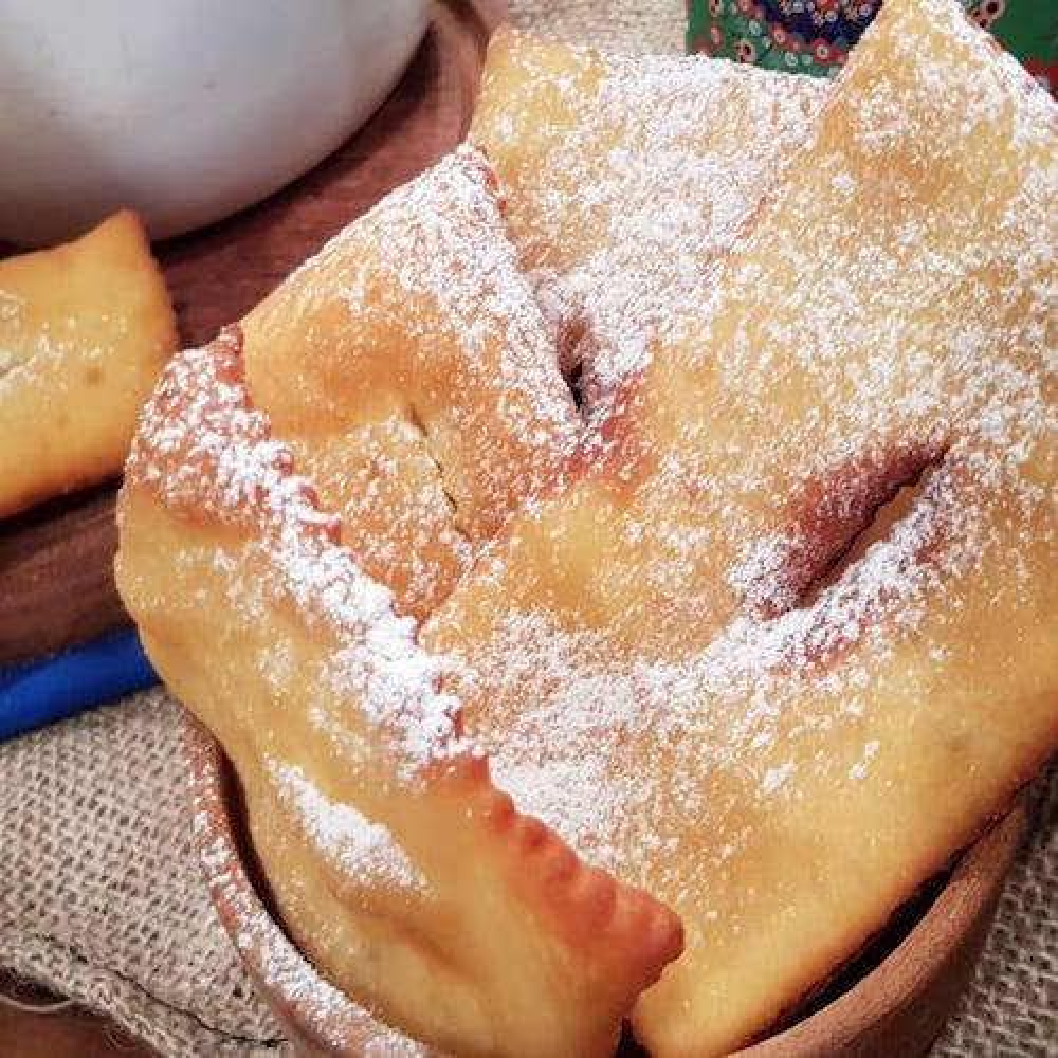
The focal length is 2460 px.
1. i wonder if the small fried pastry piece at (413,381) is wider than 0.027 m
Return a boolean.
True
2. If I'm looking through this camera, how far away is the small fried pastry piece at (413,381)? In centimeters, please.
31.5 cm.
